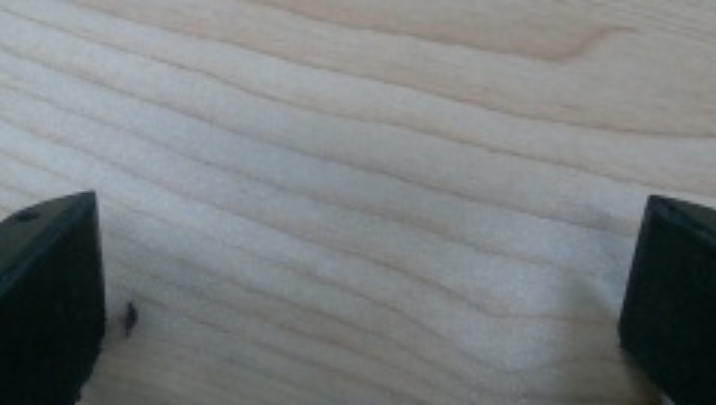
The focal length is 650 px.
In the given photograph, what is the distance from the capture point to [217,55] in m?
0.13

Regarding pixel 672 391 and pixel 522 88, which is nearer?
pixel 672 391

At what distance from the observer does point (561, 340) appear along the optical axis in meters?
0.10

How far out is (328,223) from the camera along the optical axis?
11.1cm

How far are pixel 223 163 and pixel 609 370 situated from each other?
7.2 centimetres

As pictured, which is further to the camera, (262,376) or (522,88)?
(522,88)

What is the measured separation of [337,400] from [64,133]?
0.07 m

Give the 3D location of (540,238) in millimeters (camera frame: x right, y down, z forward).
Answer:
(30, 6, 113)

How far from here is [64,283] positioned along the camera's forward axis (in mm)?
77

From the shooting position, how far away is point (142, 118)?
0.12 m

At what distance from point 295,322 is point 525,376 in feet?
0.12

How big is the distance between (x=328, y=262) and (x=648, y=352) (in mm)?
49

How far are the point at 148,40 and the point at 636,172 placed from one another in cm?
9.5

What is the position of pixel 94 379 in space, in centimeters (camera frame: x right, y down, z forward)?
(-4.1, 2.7, 9.7)

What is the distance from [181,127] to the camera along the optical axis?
0.386ft

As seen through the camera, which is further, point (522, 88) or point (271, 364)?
point (522, 88)

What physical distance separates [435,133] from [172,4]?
6.0 cm

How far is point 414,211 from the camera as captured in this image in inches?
4.46

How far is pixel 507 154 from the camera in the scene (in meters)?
0.12

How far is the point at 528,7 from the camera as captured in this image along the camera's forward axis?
13.7 centimetres

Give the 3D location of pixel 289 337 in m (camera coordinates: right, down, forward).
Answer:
(-0.011, 0.021, 0.102)
